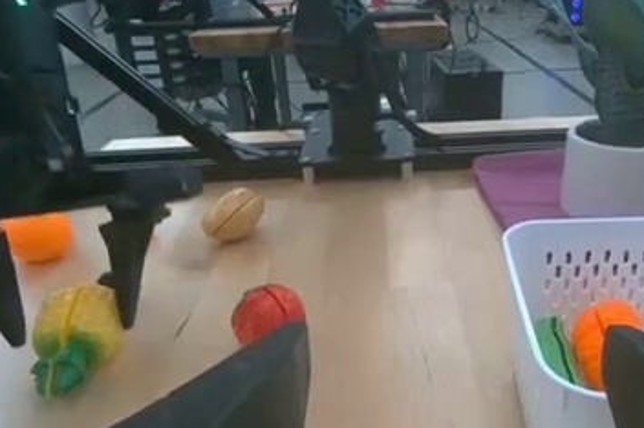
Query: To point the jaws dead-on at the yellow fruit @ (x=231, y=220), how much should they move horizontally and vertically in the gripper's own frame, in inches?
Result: Move the gripper 6.3 inches left and 3.6 inches down.
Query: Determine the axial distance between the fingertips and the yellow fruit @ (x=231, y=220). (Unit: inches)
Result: 15.5 inches along the approach axis.
